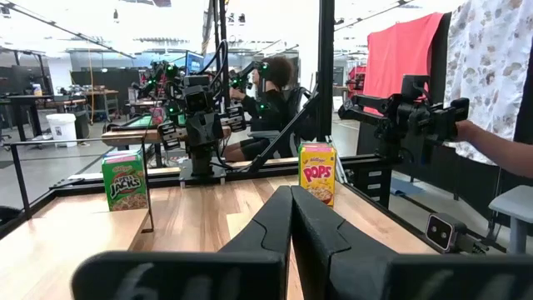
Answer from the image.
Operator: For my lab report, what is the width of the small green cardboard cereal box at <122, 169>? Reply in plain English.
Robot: I'd estimate 2.8 inches.
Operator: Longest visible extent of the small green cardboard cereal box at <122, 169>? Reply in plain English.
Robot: Maybe 4.0 inches.
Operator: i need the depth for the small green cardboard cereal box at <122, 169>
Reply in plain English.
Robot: Roughly 19.0 inches from the viewpoint.
